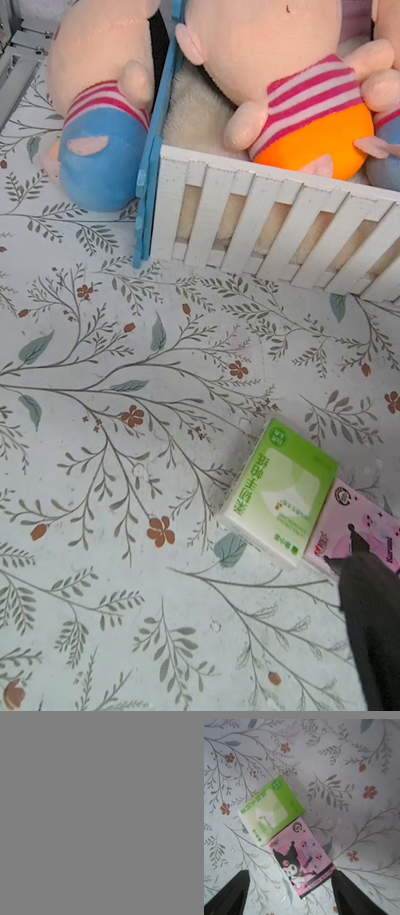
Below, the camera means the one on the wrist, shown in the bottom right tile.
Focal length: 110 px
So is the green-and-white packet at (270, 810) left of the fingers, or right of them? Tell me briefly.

Compared with the jaws, the green-and-white packet at (270, 810) is off to the left.

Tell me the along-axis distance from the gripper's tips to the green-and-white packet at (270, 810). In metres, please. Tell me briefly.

The axial distance from the jaws to the green-and-white packet at (270, 810) is 0.059 m.

